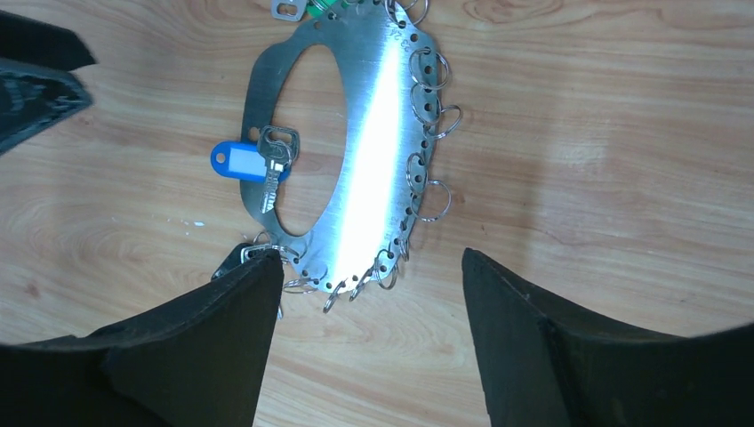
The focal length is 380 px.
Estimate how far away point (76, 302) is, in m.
0.317
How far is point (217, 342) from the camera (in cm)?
8.8
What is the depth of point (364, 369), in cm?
24.4
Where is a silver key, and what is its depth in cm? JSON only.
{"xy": [278, 151], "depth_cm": 23.2}
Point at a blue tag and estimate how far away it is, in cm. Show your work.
Location: (236, 160)
Edges: (210, 156), (265, 165)
Size in the image = sqrt((265 - 210)^2 + (165 - 156)^2) = 56 px
Real size: about 3.4 cm
Depth = focal length * real size / size in the image = 380 * 3.4 / 56 = 23.1 cm
